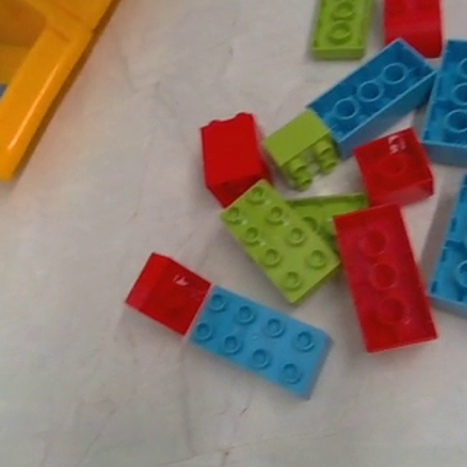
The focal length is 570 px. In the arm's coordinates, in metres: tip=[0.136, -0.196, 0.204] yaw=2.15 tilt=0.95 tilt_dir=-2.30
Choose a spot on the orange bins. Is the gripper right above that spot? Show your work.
Orange bins: at (5, 133)
Going straight down, the gripper lands at: (359, 465)
Error right in the image ≈ -0.196 m
Error up in the image ≈ 0.197 m
Image right, in the arm's axes = (cos(yaw), sin(yaw)) = (cos(2.15), sin(2.15)) = (-0.547, 0.837)
Image up, in the arm's axes = (-sin(yaw), cos(yaw)) = (-0.837, -0.547)
Move = error right * image right + error up * image up = -0.196 * (-0.547, 0.837) + 0.197 * (-0.837, -0.547) = (-0.058, -0.272) m
Target = tip + move = (0.136, -0.196) + (-0.058, -0.272) = (0.078, -0.468) m
Length of the move = sqrt((-0.058)^2 + (-0.272)^2) = 0.278 m
Lined up (within 0.02 m)? 0.278 >= 0.02, so no
